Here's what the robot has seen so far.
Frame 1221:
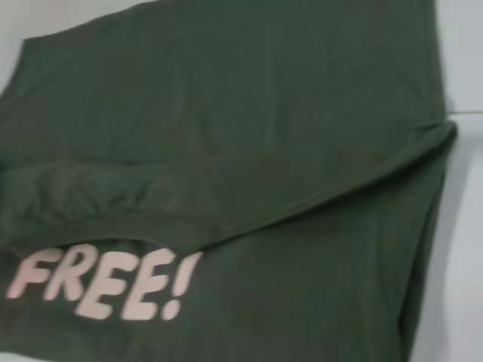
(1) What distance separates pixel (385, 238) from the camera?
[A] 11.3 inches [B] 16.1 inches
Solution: [A] 11.3 inches
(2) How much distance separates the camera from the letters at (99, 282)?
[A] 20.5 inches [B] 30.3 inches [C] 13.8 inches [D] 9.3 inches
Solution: [C] 13.8 inches
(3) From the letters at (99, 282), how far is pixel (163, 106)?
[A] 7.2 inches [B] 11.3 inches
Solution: [A] 7.2 inches
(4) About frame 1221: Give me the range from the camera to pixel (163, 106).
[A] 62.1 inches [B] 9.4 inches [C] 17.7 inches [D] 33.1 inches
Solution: [C] 17.7 inches
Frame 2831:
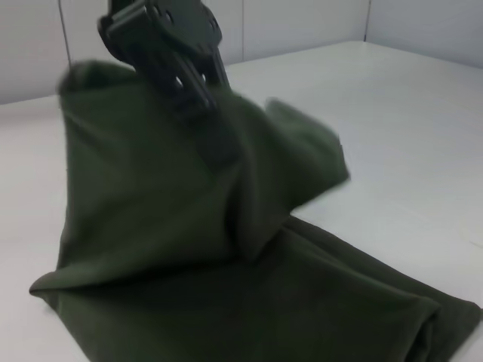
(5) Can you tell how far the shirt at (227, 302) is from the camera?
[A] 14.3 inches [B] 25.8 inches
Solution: [A] 14.3 inches
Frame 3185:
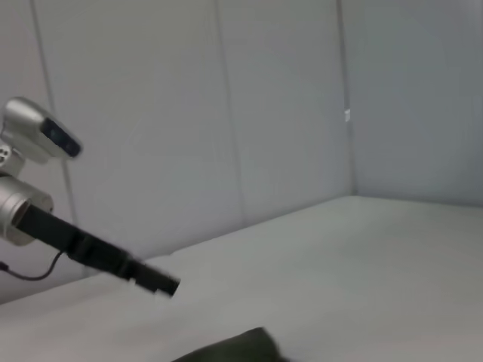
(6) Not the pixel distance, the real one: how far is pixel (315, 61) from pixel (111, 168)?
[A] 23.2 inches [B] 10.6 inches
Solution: [A] 23.2 inches
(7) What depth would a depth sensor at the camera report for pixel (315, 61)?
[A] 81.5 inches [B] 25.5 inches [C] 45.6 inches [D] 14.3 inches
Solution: [C] 45.6 inches
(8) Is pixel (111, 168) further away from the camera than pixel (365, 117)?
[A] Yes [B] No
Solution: [B] No
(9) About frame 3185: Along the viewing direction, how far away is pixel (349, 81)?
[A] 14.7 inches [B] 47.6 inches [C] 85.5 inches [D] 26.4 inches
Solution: [B] 47.6 inches
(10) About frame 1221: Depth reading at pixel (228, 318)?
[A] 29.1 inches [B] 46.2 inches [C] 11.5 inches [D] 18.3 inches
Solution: [C] 11.5 inches
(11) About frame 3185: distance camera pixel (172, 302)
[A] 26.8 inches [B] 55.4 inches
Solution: [A] 26.8 inches
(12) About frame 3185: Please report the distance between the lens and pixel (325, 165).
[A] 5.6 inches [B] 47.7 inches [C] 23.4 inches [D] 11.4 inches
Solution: [B] 47.7 inches
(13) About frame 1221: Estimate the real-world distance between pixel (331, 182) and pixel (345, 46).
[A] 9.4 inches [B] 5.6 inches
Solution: [B] 5.6 inches
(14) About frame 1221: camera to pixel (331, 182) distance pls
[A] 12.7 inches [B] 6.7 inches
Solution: [A] 12.7 inches
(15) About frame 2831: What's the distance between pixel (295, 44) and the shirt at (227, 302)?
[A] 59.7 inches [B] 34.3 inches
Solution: [B] 34.3 inches
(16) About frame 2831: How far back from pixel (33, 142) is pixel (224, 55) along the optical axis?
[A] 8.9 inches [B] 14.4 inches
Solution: [B] 14.4 inches
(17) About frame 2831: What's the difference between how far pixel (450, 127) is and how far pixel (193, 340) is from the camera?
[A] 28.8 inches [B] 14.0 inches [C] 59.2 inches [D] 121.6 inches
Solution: [B] 14.0 inches
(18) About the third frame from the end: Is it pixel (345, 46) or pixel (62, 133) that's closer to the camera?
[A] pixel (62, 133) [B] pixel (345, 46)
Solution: [B] pixel (345, 46)
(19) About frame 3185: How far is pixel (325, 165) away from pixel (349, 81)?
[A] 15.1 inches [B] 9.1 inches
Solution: [B] 9.1 inches
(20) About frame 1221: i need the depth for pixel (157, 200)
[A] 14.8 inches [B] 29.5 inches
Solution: [A] 14.8 inches
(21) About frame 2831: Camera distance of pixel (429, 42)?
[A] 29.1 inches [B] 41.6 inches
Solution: [B] 41.6 inches
